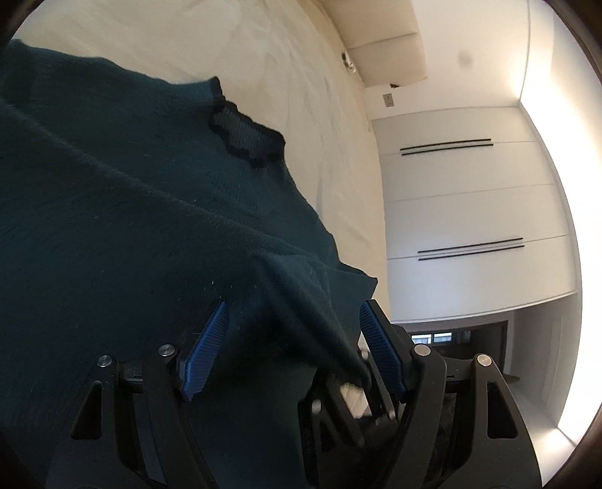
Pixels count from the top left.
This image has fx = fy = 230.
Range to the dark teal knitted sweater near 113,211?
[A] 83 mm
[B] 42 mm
[A] 83 mm
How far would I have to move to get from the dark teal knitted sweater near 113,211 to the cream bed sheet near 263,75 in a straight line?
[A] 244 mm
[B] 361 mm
[A] 244 mm
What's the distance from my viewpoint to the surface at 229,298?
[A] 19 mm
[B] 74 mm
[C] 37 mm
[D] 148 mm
[D] 148 mm
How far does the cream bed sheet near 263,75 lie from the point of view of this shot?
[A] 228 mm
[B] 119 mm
[A] 228 mm
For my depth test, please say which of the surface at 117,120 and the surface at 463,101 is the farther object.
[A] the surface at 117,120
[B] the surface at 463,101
[B] the surface at 463,101
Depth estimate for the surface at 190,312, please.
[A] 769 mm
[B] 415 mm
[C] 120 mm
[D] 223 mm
[C] 120 mm
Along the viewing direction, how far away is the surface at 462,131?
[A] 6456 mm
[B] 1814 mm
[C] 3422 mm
[B] 1814 mm
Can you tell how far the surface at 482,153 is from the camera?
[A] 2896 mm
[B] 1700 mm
[B] 1700 mm
